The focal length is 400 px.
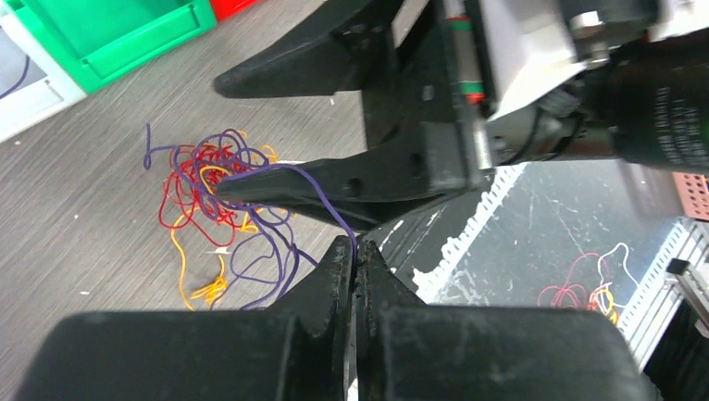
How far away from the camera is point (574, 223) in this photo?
23.14 inches

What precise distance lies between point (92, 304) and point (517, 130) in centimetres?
38.5

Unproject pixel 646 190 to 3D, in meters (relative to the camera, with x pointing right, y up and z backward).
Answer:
(0.480, 0.017, -0.646)

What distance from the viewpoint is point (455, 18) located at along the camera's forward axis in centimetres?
13.5

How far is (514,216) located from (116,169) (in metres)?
0.47

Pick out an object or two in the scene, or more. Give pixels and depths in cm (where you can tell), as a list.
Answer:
- table (57, 247): 34.8 cm
- cables (208, 192)

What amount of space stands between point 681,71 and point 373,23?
0.11m

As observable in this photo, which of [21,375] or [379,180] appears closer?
[379,180]

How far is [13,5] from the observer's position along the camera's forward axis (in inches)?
10.06

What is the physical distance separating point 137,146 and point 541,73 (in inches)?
13.82

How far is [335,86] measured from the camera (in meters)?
0.22

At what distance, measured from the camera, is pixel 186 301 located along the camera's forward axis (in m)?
0.40

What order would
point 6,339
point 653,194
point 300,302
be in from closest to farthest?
point 300,302 < point 6,339 < point 653,194

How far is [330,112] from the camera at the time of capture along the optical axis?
0.43 metres

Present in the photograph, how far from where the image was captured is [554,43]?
109 millimetres

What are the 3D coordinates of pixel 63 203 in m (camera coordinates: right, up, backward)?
(-0.252, -0.002, -0.345)

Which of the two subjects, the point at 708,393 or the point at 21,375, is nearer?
the point at 21,375

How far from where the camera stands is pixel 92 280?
0.36 m
